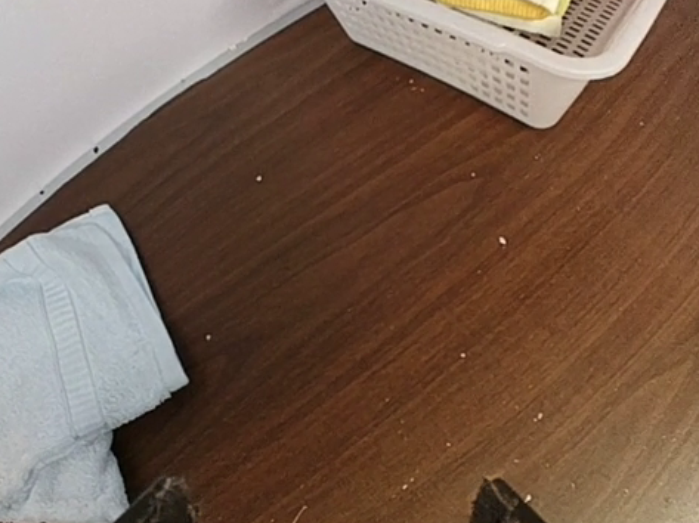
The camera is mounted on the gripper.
> From the camera, how far is the point at (614, 472), in cm? Format: JSON
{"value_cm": 24.1}
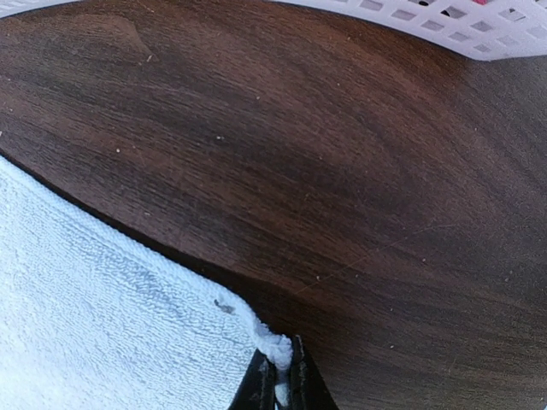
> From the camera, how far is the point at (409, 194), in cm? Format: JSON
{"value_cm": 9.5}
